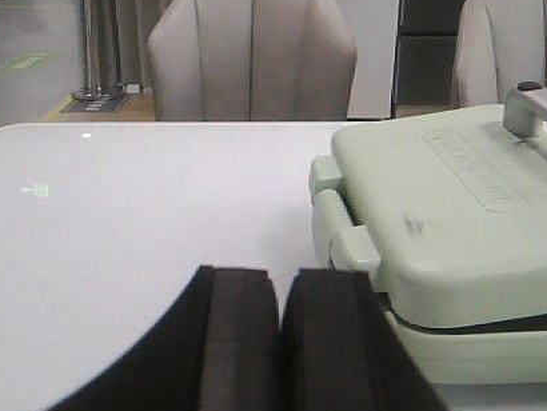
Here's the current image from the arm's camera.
the surface at (279,19) depth estimate:
1582 millimetres.
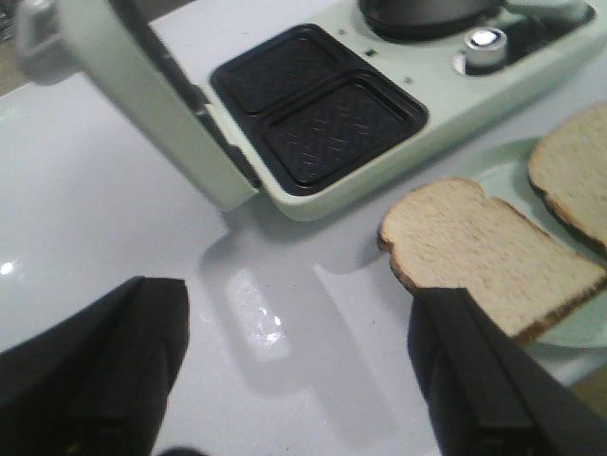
the surface at (591,262) depth estimate:
314 millimetres.
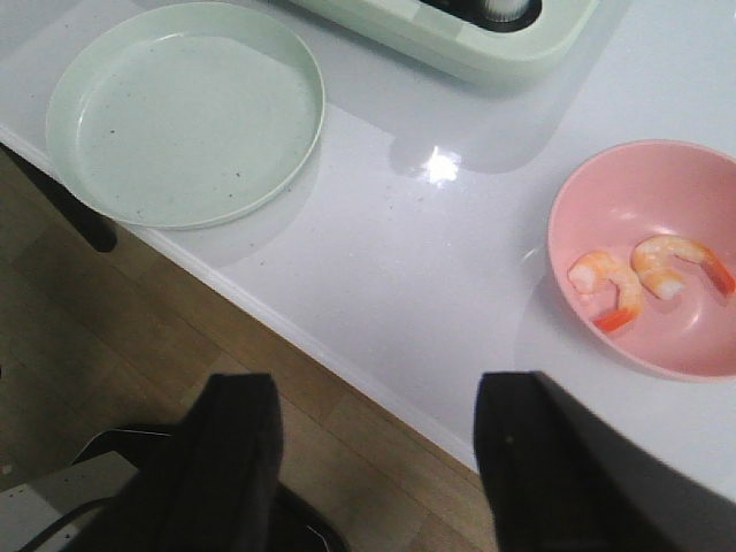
the surface at (363,192) depth estimate:
380 millimetres.
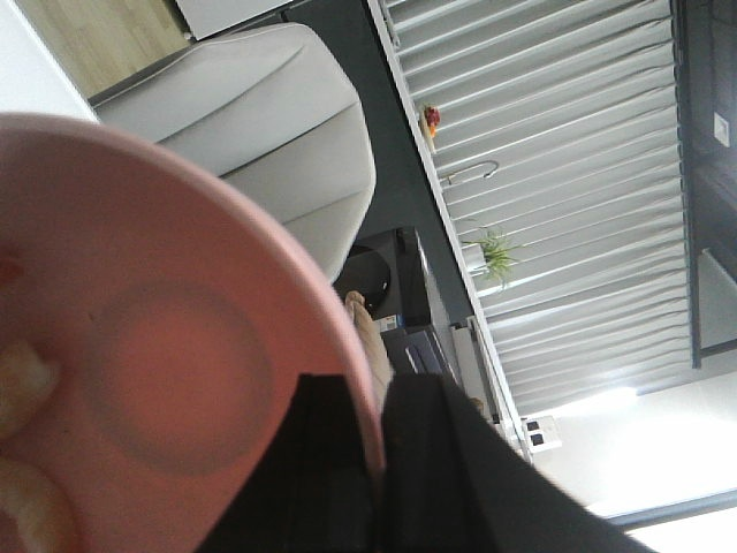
the surface at (75,484) depth estimate:
171 millimetres.
